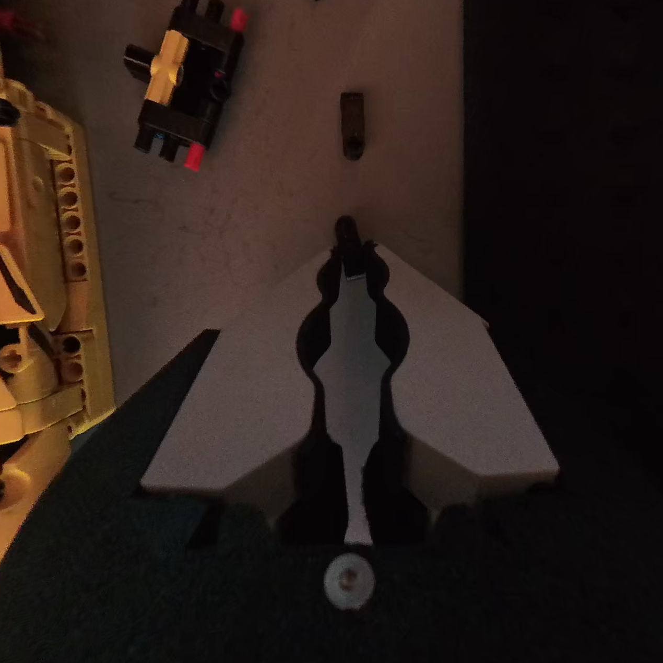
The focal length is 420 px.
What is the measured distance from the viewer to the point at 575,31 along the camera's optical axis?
0.128m

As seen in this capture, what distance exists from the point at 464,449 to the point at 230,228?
0.380 feet

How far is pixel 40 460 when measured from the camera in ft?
0.399

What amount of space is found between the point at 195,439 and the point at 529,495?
54mm

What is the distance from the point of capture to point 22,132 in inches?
4.66

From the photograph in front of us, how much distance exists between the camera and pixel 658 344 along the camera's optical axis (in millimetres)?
141

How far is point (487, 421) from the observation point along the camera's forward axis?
0.074 metres

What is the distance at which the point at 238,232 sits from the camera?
153 millimetres

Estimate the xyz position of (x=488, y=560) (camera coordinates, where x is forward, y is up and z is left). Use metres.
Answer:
(0.054, -0.028, -0.020)

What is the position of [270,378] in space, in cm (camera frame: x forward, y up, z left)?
(8.4, -0.8, 1.1)

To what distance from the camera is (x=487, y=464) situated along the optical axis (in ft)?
0.223

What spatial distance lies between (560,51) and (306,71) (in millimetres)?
89

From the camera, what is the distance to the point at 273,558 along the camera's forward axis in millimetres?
55

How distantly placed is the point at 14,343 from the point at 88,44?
0.106 metres

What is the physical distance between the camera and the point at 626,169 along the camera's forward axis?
5.25 inches

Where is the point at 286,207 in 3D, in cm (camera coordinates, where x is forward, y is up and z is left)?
(15.2, 4.7, 1.6)
